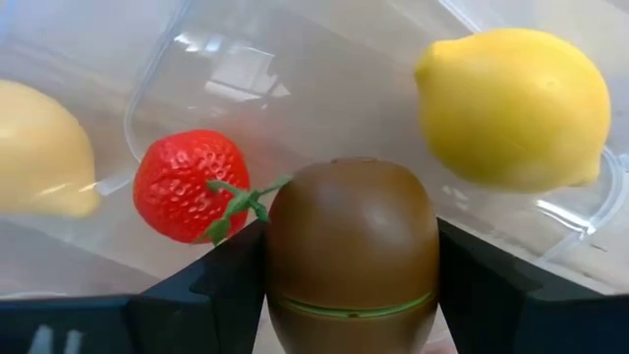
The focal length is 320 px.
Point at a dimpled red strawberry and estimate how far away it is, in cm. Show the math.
Pixel: (190, 184)
Edge pixels: (145, 221), (228, 138)
Apparent size = sqrt((228 - 145)^2 + (221 - 138)^2) = 117 px
Physical size ≈ 3.7 cm
Distance = focal length * physical size / apparent size = 320 * 3.7 / 117 = 10.1 cm
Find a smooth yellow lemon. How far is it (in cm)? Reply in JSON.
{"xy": [511, 106], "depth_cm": 7.7}
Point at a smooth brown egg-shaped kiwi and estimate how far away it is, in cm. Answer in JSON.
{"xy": [351, 250], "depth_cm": 7.5}
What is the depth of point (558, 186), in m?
0.090
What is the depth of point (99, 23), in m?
0.116
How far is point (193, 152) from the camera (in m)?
0.099
